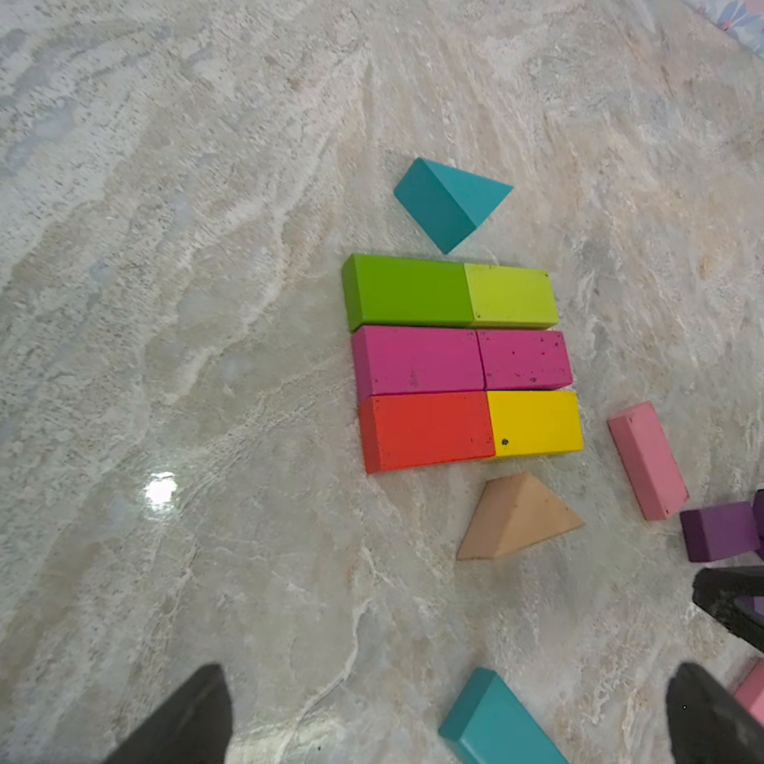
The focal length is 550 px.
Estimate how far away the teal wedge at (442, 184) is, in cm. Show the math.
Physical span ≈ 4.1 cm
Opposite edges: (417, 159), (481, 224)
Span in pixels = √((481 − 417)² + (224 − 159)²) = 91 px
Depth = focal length × physical span / span in pixels = 550 × 4.1 / 91 = 24.8 cm
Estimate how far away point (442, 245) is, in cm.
28.5
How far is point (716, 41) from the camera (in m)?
0.568
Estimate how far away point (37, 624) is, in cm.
16.3
